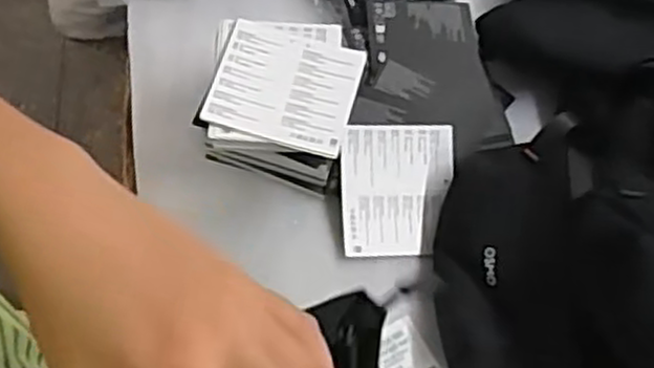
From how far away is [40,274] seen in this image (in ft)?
0.883

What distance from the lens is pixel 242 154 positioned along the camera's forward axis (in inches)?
24.17

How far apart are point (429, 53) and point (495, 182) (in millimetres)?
119

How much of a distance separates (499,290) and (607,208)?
9.4 cm

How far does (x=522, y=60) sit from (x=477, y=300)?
0.740 feet

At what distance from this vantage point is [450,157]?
620 mm

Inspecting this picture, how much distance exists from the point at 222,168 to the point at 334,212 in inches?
3.75

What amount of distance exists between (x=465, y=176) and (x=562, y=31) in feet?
0.549

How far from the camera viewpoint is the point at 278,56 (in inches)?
22.45

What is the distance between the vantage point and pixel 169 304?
0.882 ft

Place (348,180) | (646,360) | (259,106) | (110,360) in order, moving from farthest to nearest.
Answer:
1. (348,180)
2. (259,106)
3. (646,360)
4. (110,360)

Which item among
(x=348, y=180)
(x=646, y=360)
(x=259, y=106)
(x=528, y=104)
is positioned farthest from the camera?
(x=528, y=104)

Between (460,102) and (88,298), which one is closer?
(88,298)

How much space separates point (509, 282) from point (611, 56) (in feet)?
0.733

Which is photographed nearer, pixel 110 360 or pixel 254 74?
pixel 110 360

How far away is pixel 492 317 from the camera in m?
0.555

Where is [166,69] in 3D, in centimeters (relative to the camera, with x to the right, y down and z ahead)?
(-13.7, -9.7, 65.1)

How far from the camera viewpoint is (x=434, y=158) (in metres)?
0.619

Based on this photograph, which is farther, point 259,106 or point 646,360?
point 259,106

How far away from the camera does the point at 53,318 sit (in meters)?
0.269

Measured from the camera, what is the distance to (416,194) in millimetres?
613

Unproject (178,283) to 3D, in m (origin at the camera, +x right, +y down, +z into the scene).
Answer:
(-0.052, 0.035, 0.277)

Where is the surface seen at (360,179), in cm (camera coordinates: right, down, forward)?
(2.5, -0.4, 60.8)
